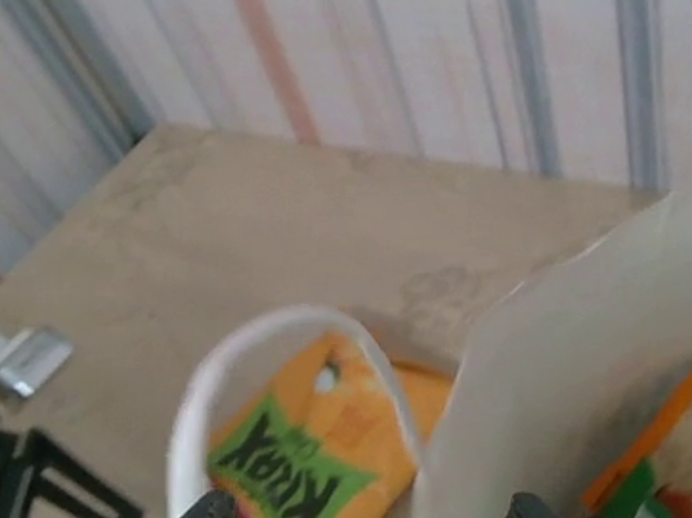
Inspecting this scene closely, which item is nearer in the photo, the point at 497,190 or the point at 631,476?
the point at 631,476

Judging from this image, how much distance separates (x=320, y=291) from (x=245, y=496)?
0.20 metres

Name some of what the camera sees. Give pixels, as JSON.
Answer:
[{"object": "thin white loop handle", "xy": [260, 348]}]

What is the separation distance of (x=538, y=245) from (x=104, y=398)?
1.248ft

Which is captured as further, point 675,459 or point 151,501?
point 151,501

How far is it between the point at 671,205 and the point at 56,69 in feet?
2.66

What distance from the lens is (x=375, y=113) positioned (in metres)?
0.71

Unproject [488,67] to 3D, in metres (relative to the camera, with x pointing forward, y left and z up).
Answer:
(0.593, -0.112, 0.150)

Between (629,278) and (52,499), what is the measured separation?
311mm

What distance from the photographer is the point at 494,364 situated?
0.23 meters

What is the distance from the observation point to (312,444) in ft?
1.60

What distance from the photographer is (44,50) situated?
2.864 ft

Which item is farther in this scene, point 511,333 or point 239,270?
point 239,270

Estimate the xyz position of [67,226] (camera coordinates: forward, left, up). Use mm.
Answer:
(847, 309, 36)

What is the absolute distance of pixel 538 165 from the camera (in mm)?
639

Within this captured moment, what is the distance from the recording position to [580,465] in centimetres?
33.7

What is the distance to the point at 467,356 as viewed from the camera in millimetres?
213

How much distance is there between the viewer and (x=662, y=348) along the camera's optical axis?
308 millimetres
